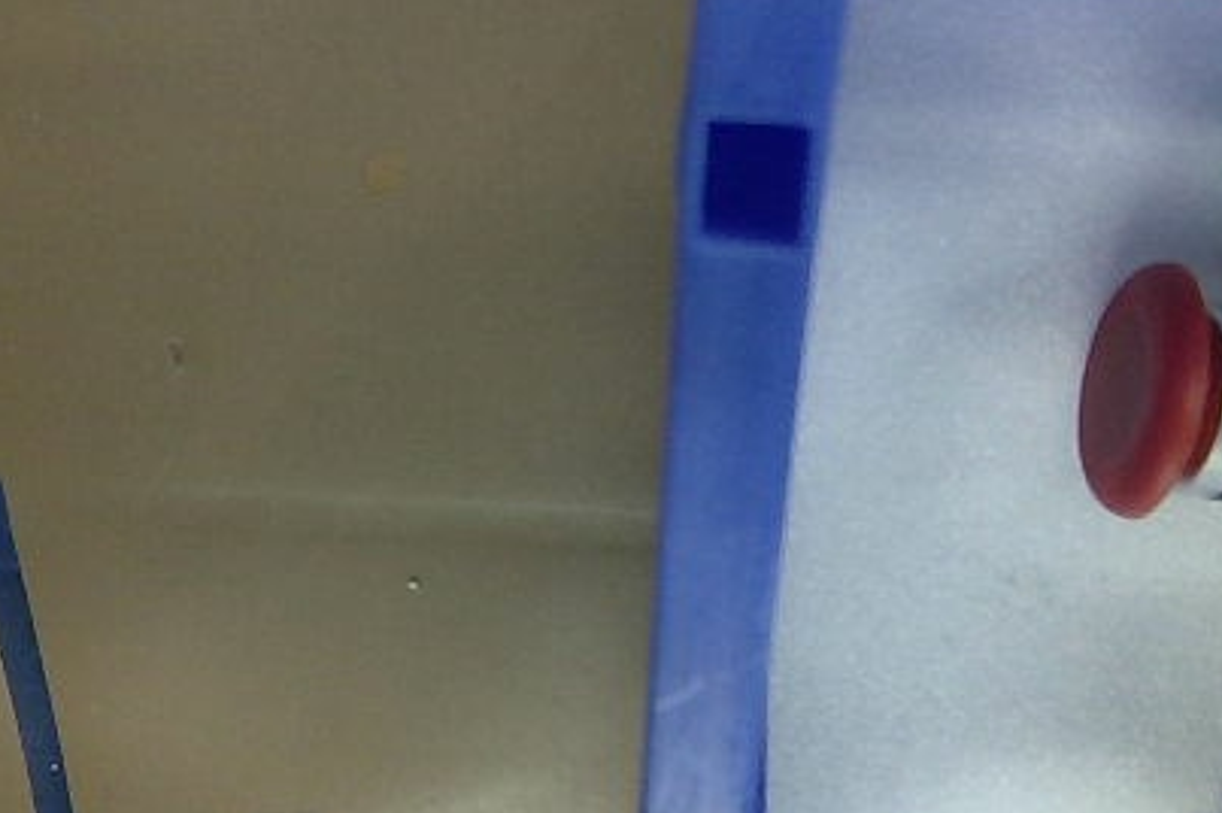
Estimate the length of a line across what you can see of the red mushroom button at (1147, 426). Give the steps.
Physical size: about 3.7 cm
Edges: (1133, 515), (1174, 264)
Size in the image = sqrt((1174 - 1133)^2 + (515 - 264)^2) = 254 px
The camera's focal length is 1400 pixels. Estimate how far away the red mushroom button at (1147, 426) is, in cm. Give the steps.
Depth = focal length * physical size / size in the image = 1400 * 3.7 / 254 = 20.4 cm
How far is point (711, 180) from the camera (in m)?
0.115
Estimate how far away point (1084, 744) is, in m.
0.276
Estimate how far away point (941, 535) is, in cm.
25.9
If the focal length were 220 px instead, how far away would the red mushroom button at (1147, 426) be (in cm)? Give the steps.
Depth = focal length * physical size / size in the image = 220 * 3.7 / 254 = 3.2 cm
